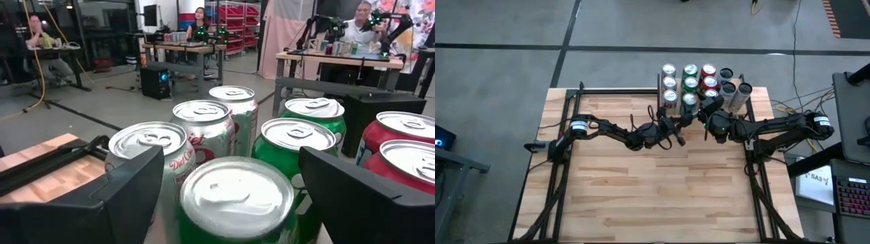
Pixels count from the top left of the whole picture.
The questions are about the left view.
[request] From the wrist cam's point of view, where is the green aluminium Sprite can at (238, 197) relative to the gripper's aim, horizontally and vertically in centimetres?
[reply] Right: 0.0 centimetres, down: 1.7 centimetres
